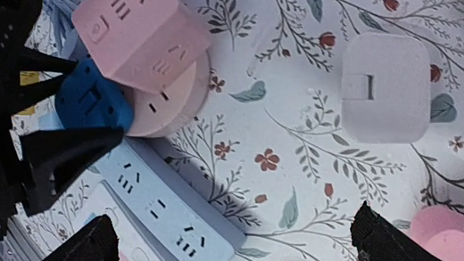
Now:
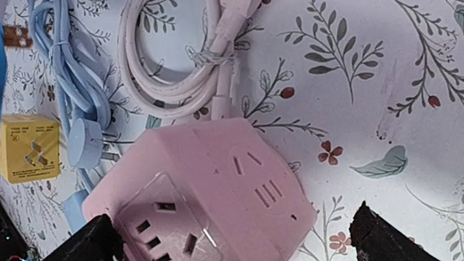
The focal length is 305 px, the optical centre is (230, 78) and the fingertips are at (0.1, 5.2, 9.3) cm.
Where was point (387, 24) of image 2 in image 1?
[261, 3]
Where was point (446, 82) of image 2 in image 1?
[295, 41]
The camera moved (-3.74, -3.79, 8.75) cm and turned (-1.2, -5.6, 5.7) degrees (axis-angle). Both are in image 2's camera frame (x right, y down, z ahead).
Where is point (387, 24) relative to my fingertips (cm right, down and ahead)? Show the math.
Same point in image 1: (261, 3)
Lens distortion: too large to triangulate
Depth by eye ≈ 13.3 cm
Right of the camera ≈ 7.6 cm
Down from the camera ≈ -2.6 cm
Offset = (right, down, depth) − fingertips = (7.6, -2.6, 13.3) − (0.1, 5.2, 9.3) = (7.5, -7.8, 4.0) cm
If I closed now, would that point be between the fingertips? no
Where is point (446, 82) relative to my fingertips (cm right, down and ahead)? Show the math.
Same point in image 1: (295, 41)
Lens distortion: too large to triangulate
Depth by eye ≈ 11.8 cm
Right of the camera ≈ 10.1 cm
Down from the camera ≈ 0.2 cm
Offset = (right, down, depth) − fingertips = (10.1, 0.2, 11.8) − (0.1, 5.2, 9.3) = (10.0, -5.0, 2.5) cm
If I closed now, would that point be between the fingertips? no
